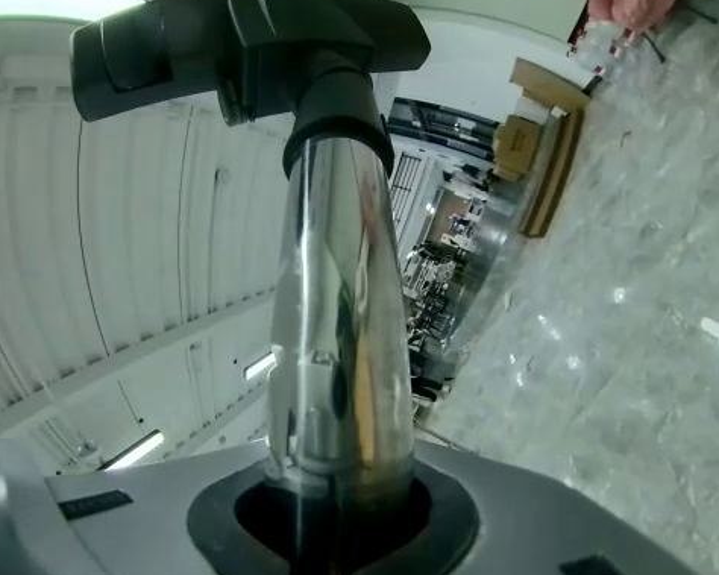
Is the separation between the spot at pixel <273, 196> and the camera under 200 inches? Yes
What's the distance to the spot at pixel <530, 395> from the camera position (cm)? 143 centimeters
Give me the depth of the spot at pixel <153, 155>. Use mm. 1115 millimeters
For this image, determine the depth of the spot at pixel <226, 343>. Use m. 2.52 meters
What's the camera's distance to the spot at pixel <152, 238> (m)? 1.32 meters
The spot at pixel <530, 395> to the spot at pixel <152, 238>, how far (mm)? 3065 millimeters
